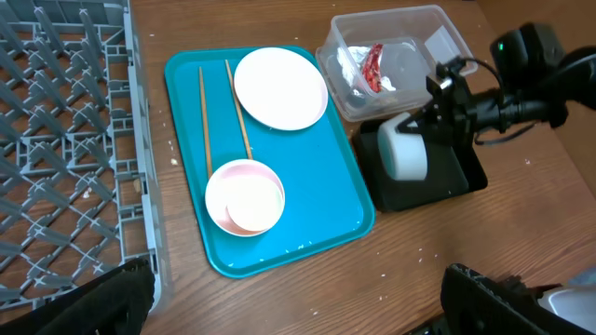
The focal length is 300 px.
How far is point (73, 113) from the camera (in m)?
0.458
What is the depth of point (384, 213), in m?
0.577
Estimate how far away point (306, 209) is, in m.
0.530
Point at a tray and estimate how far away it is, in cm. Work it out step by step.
Position in the image: (328, 218)
Edges: (187, 173), (340, 123)
Span in the image = √((340 − 187)² + (173 − 123)²) = 161 px
Physical span ≈ 30.3 cm
Depth = focal length × physical span ÷ span in the image = 300 × 30.3 ÷ 161 = 56.5 cm
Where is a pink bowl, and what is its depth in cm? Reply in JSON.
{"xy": [237, 167], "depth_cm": 47.0}
